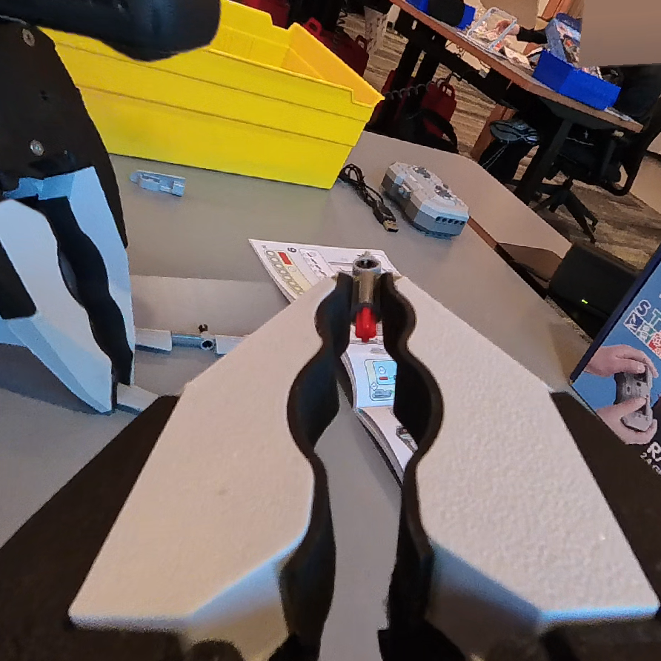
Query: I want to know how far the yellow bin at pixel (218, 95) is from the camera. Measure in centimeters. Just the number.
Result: 48
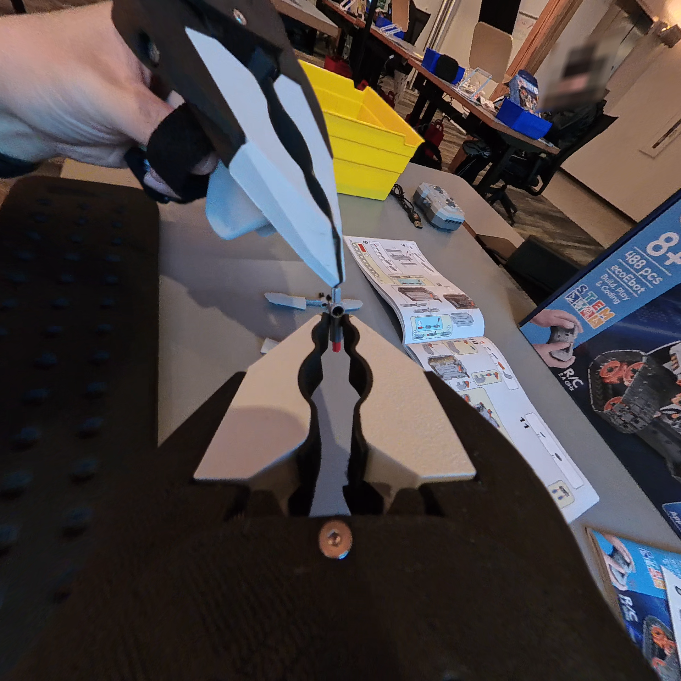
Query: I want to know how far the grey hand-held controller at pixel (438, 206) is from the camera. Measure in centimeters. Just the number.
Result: 48
